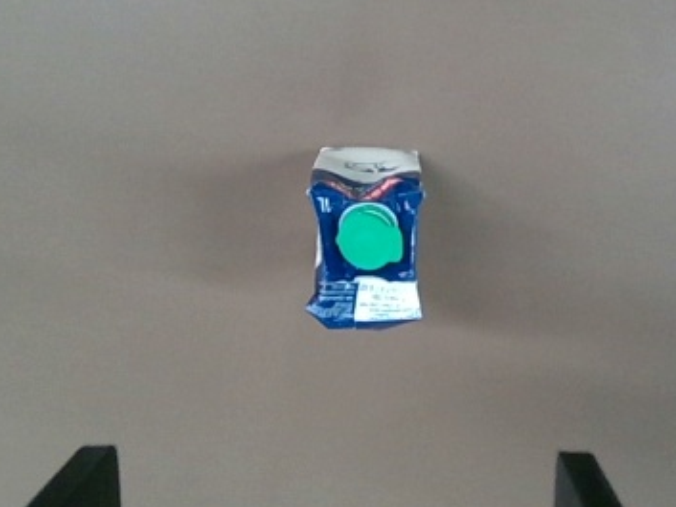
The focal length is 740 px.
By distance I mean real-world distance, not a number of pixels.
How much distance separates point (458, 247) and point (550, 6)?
0.195 metres

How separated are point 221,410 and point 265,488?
0.078 metres

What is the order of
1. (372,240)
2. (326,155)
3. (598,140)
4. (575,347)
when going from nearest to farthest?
(372,240)
(326,155)
(598,140)
(575,347)

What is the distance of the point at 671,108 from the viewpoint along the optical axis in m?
0.539

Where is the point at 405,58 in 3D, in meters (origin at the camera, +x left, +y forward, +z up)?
(-0.051, 0.545, 0.147)

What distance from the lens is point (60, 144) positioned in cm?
58.1

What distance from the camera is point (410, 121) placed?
1.825ft

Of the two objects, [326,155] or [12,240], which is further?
[12,240]

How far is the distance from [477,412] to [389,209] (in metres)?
0.294

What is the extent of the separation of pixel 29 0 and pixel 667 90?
48.4 cm

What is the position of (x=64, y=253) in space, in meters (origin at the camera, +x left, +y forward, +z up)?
(0.215, 0.602, 0.001)

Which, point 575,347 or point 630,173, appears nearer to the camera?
point 630,173

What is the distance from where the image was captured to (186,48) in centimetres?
55.6

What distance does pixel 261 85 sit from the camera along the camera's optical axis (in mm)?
558

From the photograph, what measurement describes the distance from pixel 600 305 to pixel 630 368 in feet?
0.196

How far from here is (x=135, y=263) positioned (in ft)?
1.966

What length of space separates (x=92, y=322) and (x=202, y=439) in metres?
0.130

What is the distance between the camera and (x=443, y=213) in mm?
571

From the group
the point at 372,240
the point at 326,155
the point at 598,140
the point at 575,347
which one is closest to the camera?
the point at 372,240

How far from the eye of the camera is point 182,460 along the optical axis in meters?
0.637

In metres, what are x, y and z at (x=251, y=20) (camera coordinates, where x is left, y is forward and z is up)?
(0.064, 0.547, 0.174)

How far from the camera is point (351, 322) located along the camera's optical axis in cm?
38.5

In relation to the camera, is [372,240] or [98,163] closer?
[372,240]
